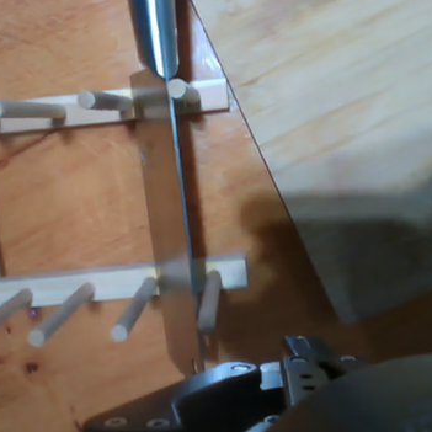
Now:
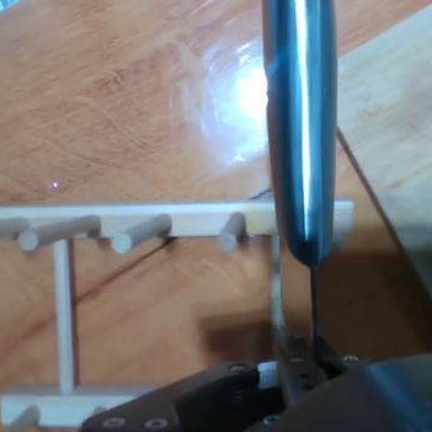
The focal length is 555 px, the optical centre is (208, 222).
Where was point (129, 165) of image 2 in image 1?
[39, 42]
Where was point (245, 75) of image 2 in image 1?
out of view
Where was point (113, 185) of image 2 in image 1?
[24, 60]
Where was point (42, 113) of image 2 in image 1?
out of view
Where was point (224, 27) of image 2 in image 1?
out of view
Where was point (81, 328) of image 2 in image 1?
out of view
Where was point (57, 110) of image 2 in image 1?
out of view
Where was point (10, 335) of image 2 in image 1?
out of view
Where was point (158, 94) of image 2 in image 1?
out of view
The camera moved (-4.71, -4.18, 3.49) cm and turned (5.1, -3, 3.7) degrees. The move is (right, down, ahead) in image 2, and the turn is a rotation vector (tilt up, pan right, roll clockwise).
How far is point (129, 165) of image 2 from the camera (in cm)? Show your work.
Match in image 1: (39, 42)
Lens distortion: small
Corrected for the turn = (39, 42) rotated by (-5.1, 3, -3.7) degrees = (65, 107)
Parallax in x = 65 − 129 = -64 px
Pixels from centre = 65 − 208 = -143 px
Depth = (focal length × move right − pixels from centre × move ahead) ÷ parallax = (555 × (-4.71) − (-143) × 3.49) ÷ (-64) = (-2614.05 − (-499.07)) ÷ (-64) = -2114.98 ÷ (-64) = 33.0 cm
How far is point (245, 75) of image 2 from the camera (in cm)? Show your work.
Match in image 1: out of view, so can't triangulate
Depth ≈ 32.3 cm
